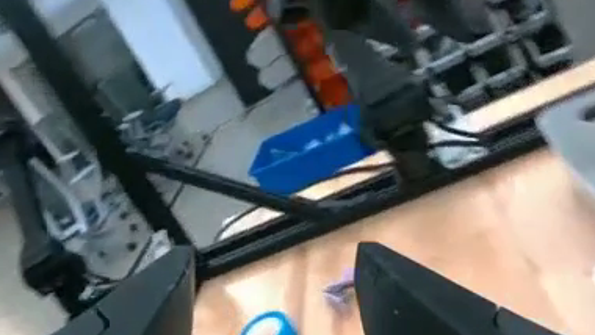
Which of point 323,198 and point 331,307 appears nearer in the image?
point 331,307

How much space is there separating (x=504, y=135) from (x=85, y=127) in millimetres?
557

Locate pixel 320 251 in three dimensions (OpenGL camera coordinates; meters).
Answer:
(0.028, -0.113, -0.694)

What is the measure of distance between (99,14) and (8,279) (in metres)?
2.568

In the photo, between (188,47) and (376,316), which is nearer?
(376,316)

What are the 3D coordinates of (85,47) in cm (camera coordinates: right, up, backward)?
(-206.7, 117.0, -470.4)

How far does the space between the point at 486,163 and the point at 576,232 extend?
0.177m

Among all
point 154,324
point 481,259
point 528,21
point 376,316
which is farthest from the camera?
point 528,21

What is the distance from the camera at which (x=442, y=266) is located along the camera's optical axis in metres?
0.556

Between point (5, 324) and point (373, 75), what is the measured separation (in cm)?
339.4

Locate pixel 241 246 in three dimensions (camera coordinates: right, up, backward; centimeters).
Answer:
(-8.9, -12.4, -79.0)

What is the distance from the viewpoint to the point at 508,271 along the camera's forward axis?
0.510m

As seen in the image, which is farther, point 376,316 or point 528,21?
point 528,21

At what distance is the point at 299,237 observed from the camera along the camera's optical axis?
736mm

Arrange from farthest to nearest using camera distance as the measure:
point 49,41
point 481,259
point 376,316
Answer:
point 49,41 > point 481,259 > point 376,316

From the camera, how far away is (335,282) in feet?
2.028

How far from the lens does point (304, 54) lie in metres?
2.677

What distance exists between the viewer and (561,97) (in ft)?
2.274

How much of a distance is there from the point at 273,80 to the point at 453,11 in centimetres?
245.7

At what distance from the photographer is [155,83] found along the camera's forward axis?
16.148 feet

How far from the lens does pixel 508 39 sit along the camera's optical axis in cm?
220.3

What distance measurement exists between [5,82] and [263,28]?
293.9 centimetres

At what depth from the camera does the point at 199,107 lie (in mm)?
4838
